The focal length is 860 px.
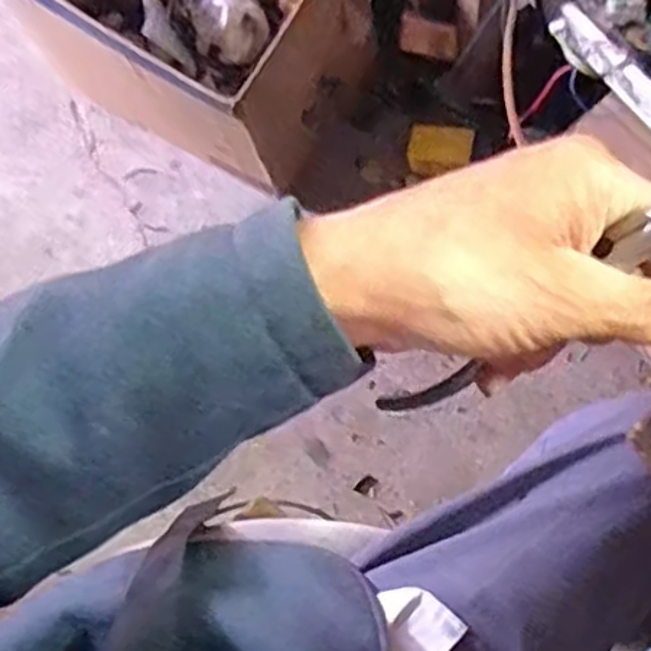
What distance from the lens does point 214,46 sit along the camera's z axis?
1.063m

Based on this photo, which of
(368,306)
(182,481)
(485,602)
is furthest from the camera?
(485,602)

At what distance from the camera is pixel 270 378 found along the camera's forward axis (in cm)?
28.1

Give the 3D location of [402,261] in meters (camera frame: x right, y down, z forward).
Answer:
(0.023, -0.019, 0.258)

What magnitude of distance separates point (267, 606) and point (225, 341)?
0.768 ft

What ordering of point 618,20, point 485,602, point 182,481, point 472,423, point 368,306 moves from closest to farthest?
point 368,306 → point 182,481 → point 485,602 → point 618,20 → point 472,423

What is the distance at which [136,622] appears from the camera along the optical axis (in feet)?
1.458

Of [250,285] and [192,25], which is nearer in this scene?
[250,285]

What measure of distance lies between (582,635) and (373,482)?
1.809 feet

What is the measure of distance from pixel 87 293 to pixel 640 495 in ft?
1.108

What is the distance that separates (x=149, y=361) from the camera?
27.1 cm

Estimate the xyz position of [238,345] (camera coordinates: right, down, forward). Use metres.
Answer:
(-0.026, 0.006, 0.270)

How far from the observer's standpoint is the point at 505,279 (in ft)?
0.858

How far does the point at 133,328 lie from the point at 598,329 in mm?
146

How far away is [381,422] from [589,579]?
557mm

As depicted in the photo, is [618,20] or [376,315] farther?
[618,20]

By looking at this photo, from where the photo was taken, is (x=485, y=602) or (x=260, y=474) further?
(x=260, y=474)

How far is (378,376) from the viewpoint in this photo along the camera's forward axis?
1.045m

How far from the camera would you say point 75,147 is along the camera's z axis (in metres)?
1.174

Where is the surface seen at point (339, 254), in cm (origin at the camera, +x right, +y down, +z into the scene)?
(0.5, -2.1, 26.4)

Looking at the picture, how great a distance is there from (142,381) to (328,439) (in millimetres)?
775

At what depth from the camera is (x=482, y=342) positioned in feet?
0.878

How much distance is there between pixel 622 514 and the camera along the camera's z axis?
0.473 metres
